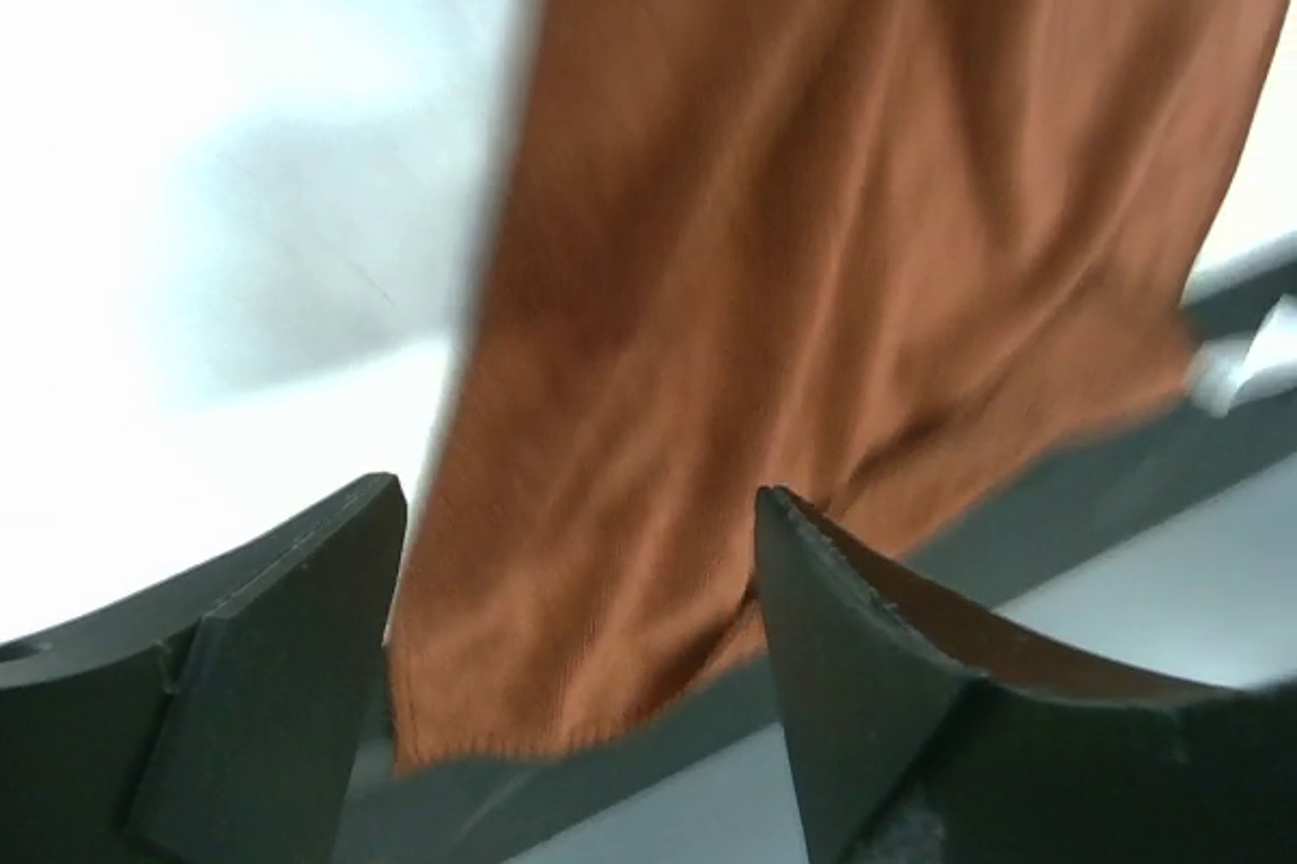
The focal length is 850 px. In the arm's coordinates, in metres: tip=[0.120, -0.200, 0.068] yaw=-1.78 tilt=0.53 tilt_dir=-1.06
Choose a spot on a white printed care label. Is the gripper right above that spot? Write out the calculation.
White printed care label: pixel (1242, 369)
Spot straight below the gripper: (489, 364)
Offset right in the picture ≈ 0.297 m
Offset up in the picture ≈ -0.067 m
Picture right, in the arm's axes = (cos(yaw), sin(yaw)) = (cos(-1.78), sin(-1.78)) = (-0.208, -0.978)
Picture up, in the arm's axes = (-sin(yaw), cos(yaw)) = (0.978, -0.208)
Move = offset right × picture right + offset up × picture up = 0.297 × (-0.208, -0.978) + (-0.067) × (0.978, -0.208) = (-0.127, -0.277) m
Goal = tip + move = (0.120, -0.200) + (-0.127, -0.277) = (-0.007, -0.477) m
Length of the move = √((-0.127)² + (-0.277)²) = 0.305 m
Lined up (within 0.02 m)? 0.305 ≥ 0.02, so no
